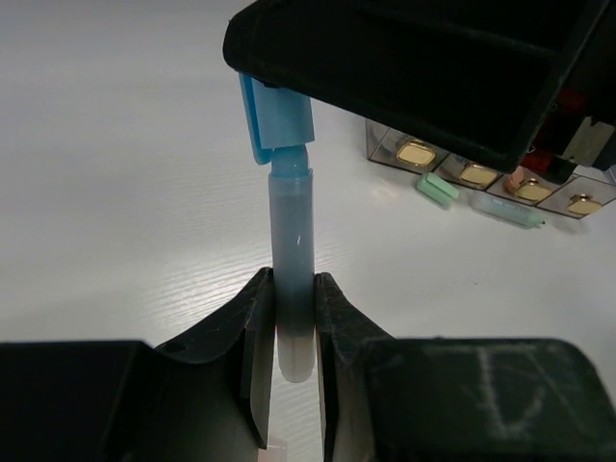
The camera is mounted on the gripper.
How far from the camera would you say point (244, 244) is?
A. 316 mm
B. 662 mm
A.
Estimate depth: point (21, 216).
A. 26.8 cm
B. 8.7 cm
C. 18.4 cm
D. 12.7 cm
A.
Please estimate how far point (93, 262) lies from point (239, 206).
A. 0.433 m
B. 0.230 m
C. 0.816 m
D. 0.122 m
D.
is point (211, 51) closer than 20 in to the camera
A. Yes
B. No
A.
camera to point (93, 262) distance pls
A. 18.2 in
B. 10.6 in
B.
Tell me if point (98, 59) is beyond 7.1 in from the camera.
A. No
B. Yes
B.
